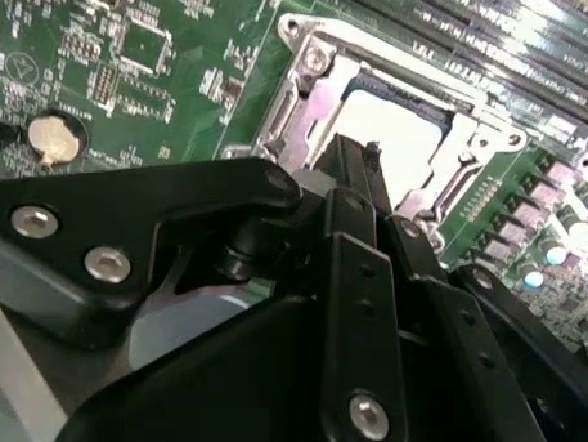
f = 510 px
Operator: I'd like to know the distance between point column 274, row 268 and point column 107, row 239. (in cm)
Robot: 4.3 cm
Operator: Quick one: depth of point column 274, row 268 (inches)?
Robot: 4.4 in
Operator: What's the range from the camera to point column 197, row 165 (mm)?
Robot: 103 mm
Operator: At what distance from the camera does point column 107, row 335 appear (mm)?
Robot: 72 mm
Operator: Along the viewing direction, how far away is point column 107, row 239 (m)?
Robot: 0.076 m
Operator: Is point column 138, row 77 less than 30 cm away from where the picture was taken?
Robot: yes
